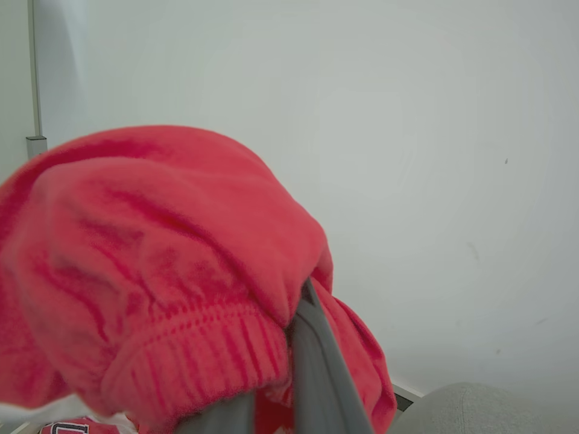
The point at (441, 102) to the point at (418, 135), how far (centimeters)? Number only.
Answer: 6.2
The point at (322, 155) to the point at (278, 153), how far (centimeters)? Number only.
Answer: 10.0
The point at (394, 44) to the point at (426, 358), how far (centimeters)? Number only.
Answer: 62.6
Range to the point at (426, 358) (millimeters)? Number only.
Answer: 629
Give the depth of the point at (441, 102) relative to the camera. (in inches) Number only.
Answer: 20.1
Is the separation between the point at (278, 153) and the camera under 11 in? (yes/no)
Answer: no
